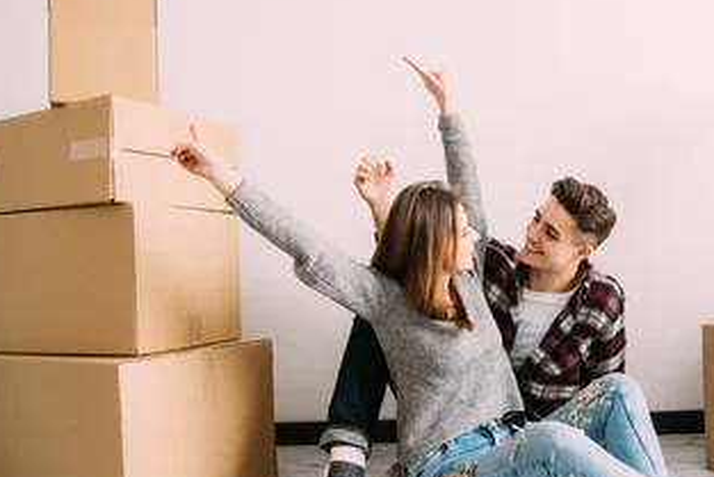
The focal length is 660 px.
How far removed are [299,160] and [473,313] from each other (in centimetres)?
86

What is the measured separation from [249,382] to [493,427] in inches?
22.4

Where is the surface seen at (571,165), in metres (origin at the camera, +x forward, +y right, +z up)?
(1.80, 0.61, 0.21)

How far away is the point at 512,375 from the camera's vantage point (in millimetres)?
1293

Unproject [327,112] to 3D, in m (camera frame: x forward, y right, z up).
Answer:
(1.90, -0.07, 0.35)

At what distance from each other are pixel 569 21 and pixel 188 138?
3.53ft

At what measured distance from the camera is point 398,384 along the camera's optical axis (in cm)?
124

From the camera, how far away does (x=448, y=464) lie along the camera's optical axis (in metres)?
1.12

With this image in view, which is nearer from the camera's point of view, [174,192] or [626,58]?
[174,192]

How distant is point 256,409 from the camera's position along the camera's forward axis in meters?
1.52

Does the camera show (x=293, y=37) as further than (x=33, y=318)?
Yes

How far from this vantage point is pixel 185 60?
6.44 ft

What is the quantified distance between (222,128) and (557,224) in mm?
747

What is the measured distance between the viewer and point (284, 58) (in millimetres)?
1922

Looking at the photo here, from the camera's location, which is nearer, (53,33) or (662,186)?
(53,33)

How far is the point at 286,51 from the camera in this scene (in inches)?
75.7

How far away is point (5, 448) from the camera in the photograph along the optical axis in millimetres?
1416

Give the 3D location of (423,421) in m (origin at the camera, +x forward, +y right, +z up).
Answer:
(1.18, 0.12, -0.33)

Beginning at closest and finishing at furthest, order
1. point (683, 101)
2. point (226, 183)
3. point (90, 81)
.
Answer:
point (226, 183) < point (90, 81) < point (683, 101)

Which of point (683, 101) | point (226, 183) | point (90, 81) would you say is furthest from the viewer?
point (683, 101)

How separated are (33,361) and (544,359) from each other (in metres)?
1.01

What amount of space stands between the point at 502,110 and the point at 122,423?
4.01 ft

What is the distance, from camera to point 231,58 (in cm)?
194
